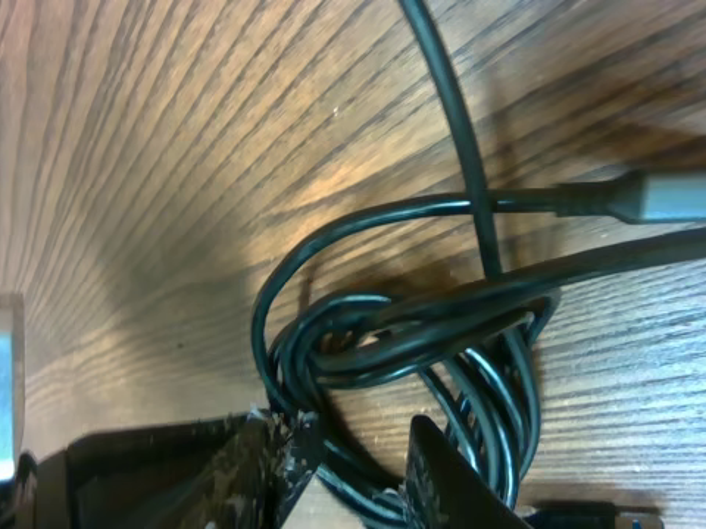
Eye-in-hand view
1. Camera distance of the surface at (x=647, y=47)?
9.2 cm
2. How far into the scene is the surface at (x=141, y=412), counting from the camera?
29.7 cm
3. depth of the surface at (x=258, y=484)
6.8 cm
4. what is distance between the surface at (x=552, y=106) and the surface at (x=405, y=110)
3.6 cm
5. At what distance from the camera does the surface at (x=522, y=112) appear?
10.9 cm
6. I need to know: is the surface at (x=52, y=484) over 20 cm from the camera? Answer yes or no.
no
